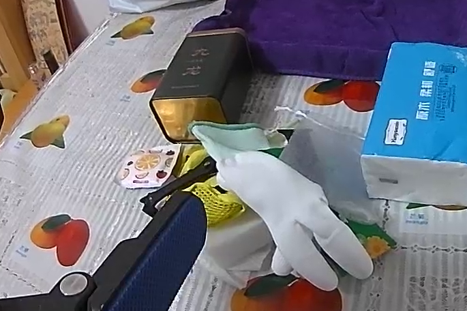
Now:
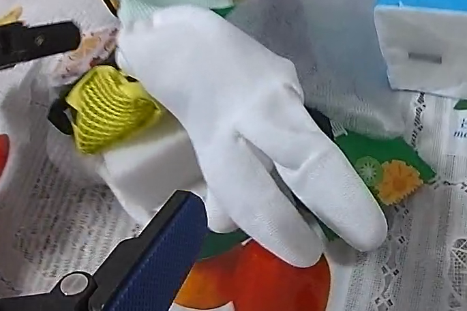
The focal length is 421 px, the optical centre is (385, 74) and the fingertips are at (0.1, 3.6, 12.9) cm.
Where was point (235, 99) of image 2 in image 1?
[292, 204]
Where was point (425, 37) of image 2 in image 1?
[388, 171]
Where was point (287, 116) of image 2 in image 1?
[321, 212]
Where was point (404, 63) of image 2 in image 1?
[376, 183]
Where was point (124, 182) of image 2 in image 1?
[215, 251]
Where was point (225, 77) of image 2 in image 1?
[286, 192]
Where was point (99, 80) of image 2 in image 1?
[201, 192]
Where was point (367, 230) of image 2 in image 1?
[366, 269]
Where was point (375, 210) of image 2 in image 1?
[368, 259]
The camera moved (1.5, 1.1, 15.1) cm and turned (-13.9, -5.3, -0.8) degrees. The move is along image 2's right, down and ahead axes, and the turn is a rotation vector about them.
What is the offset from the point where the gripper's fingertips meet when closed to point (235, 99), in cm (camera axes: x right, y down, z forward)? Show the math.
Match in image 1: (292, 204)
Lens distortion: small
Without the rotation = (292, 204) rotated by (13.9, 5.3, 0.8) degrees = (334, 96)
Disparity in x = 334 - 235 = 99 px
Pixels from centre = 334 - 385 = -51 px
Depth = (focal length * move right - pixels from centre * move ahead) / disparity = (421 * 1.5 - (-51) * 15.1) / 99 = (631.5 - (-770.1)) / 99 = 1401.6 / 99 = 14.2 cm
Right of the camera ≈ -5.3 cm
Down from the camera ≈ 0.9 cm
From the fingertips = (right, down, depth) - fingertips = (-5.3, 0.9, 14.2) - (0.1, 3.6, 12.9) = (-5.4, -2.7, 1.3) cm
If I closed now, would that point be between the fingertips? no
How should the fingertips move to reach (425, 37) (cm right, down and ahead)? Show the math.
Match in image 1: (388, 171)
Lens distortion: too large to triangulate
Depth by eye ≈ 17.6 cm
Right of the camera = (x - centre x) * depth / focal length = (425 - 385) * 17.6 / 421 = 1.7 cm
Down from the camera = (y - centre y) * depth / focal length = (37 - 74) * 17.6 / 421 = -1.5 cm
From the fingertips = (right, down, depth) - fingertips = (1.7, -1.5, 17.6) - (0.1, 3.6, 12.9) = (1.6, -5.1, 4.7) cm
If I closed now, would that point be between the fingertips? no
